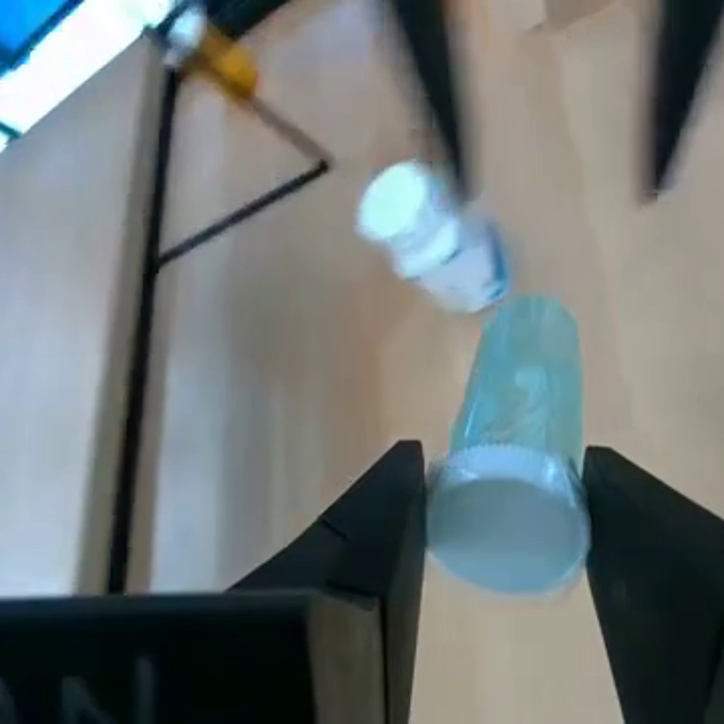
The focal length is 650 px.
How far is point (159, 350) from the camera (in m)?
0.53
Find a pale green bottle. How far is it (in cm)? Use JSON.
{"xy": [513, 431], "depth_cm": 10.0}
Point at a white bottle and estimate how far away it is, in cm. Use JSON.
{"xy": [433, 240], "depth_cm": 30.8}
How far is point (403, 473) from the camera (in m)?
0.09
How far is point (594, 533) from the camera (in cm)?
10.0
